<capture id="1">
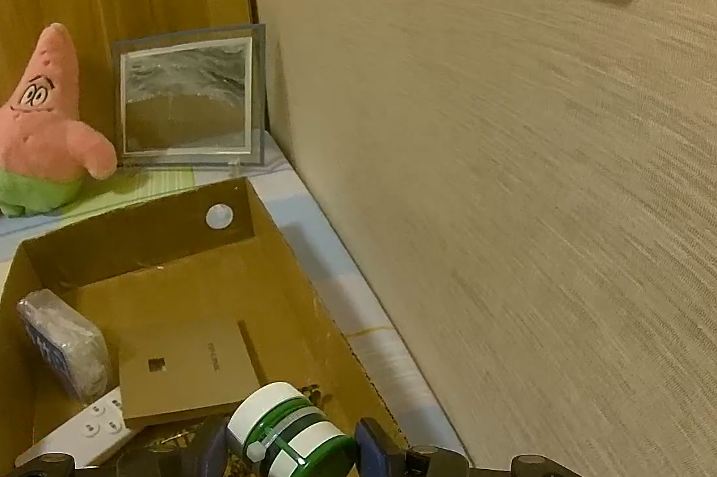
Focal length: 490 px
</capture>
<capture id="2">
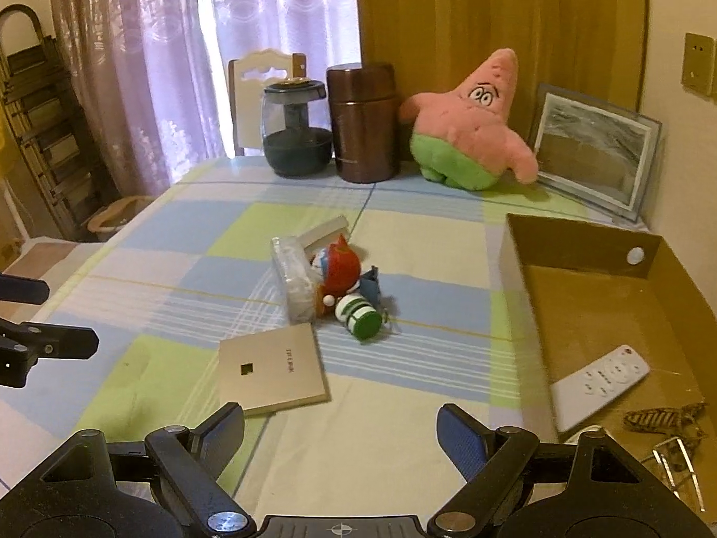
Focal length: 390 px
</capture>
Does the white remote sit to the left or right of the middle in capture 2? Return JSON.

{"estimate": "right"}

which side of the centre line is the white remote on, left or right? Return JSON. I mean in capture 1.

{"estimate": "left"}

